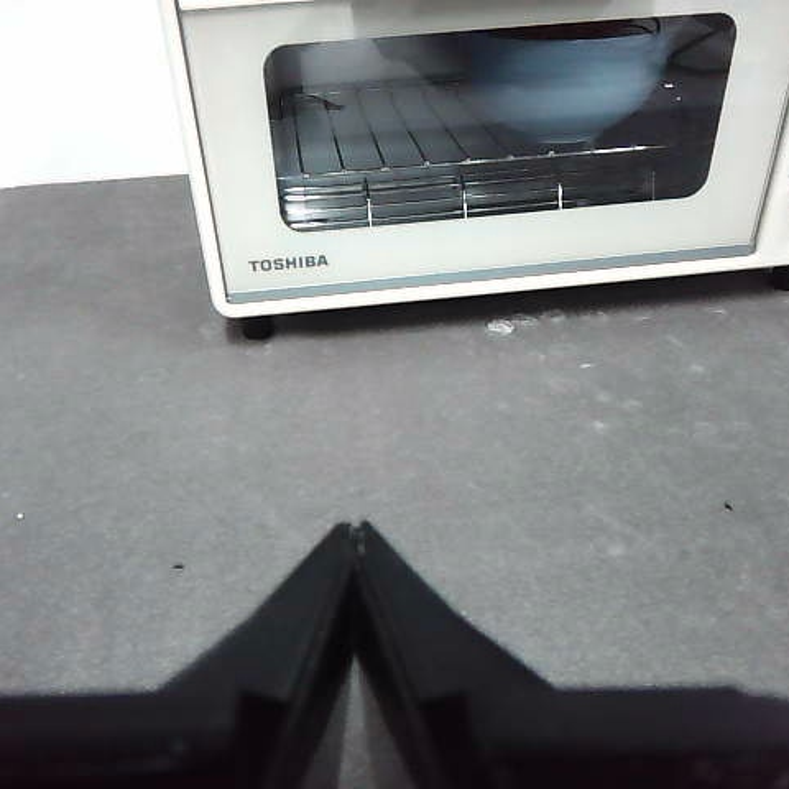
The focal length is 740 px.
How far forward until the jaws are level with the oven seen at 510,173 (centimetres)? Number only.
28.9

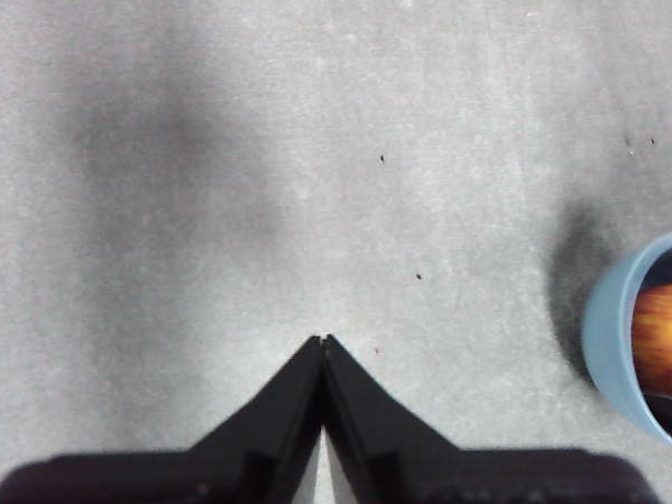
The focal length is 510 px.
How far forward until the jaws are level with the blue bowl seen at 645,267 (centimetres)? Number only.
15.0

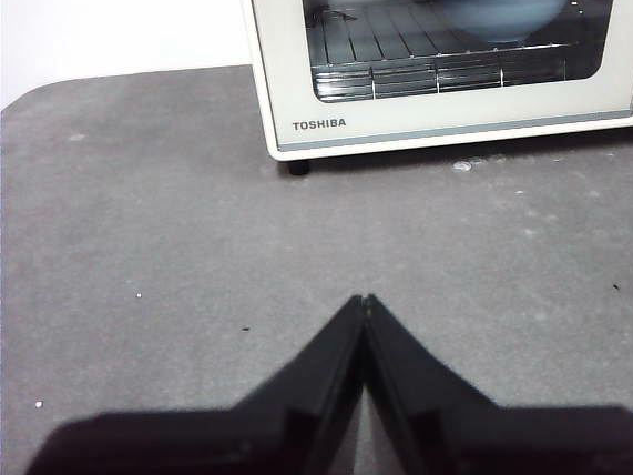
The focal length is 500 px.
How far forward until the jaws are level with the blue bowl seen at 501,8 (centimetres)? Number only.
28.1

